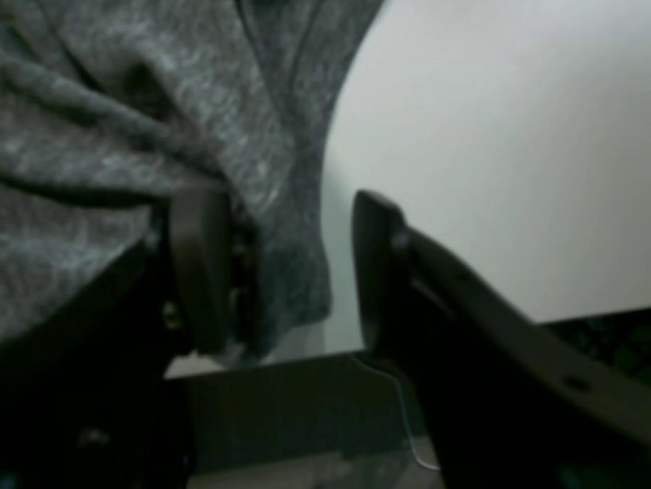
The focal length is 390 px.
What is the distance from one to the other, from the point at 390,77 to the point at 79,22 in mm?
105

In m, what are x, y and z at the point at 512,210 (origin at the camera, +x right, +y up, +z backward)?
(0.071, 0.013, -0.157)

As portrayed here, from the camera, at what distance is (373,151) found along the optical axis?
0.143m

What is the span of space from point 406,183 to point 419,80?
0.037 m

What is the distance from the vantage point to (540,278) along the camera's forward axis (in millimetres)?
160

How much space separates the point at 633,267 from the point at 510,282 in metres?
0.056

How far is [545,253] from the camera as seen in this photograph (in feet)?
0.527

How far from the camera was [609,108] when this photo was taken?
0.165 metres

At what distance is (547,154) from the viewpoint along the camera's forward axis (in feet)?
0.522

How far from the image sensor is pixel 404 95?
0.476ft

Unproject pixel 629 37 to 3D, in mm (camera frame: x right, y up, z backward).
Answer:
(119, 82, -165)

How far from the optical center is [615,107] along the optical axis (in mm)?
165

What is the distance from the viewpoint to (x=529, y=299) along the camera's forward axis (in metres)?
0.159

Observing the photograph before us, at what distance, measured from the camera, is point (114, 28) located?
11.9 cm

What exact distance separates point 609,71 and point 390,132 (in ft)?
0.309

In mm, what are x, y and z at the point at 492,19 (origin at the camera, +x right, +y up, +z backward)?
(61, 83, -151)

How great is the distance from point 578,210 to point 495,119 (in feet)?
0.163

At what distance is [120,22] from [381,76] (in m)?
0.088
